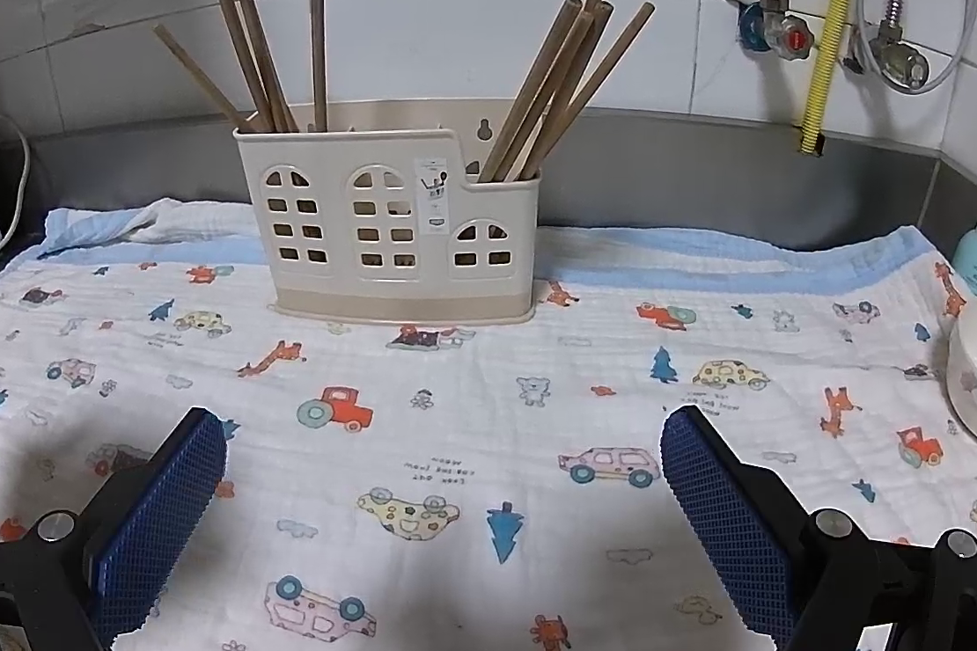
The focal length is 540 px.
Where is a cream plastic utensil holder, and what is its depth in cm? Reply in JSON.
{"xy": [364, 231], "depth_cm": 34.4}
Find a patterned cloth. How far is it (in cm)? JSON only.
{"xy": [443, 581], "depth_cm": 21.5}
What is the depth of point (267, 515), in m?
0.25
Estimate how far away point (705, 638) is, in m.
0.17
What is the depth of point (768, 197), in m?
0.43
